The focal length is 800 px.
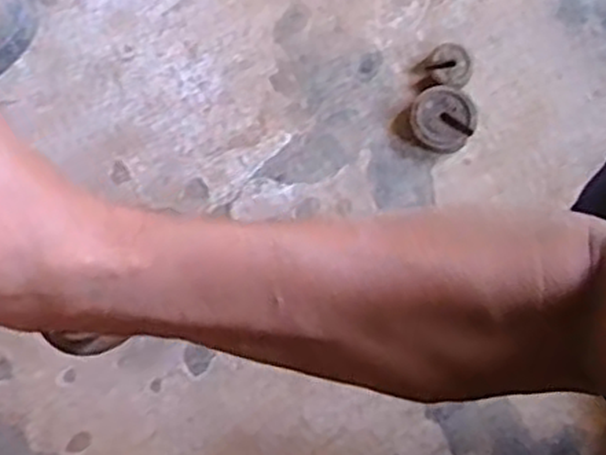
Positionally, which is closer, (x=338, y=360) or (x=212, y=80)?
(x=338, y=360)

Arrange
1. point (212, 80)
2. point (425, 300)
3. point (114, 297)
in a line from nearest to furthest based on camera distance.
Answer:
point (114, 297) < point (425, 300) < point (212, 80)

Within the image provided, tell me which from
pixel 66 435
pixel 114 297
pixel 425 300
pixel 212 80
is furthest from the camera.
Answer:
pixel 212 80

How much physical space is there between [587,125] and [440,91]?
159 millimetres

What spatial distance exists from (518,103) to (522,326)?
20.75 inches

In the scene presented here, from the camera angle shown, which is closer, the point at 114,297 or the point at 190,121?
the point at 114,297

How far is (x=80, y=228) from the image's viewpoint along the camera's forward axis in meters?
0.281

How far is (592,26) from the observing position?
842 millimetres

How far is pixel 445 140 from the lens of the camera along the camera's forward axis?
0.816m

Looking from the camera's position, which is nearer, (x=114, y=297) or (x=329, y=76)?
(x=114, y=297)

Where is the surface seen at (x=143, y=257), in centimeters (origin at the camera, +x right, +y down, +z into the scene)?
(-5.6, 1.0, 29.3)

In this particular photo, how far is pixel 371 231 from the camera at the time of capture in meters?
0.341

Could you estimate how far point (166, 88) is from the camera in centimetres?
86.8

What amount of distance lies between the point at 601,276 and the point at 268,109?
1.851ft

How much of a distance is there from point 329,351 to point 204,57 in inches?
23.55

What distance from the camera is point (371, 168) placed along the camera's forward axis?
2.700ft

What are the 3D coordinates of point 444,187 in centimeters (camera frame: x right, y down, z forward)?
(14.5, -4.1, 81.6)

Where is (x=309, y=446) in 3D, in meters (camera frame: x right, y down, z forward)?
(0.008, 0.201, 0.762)

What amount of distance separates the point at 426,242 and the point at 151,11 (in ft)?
2.113

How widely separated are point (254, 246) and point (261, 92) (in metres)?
0.567

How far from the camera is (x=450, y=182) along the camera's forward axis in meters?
0.816

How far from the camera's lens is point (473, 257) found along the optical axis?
0.336m

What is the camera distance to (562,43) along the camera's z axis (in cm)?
83.9
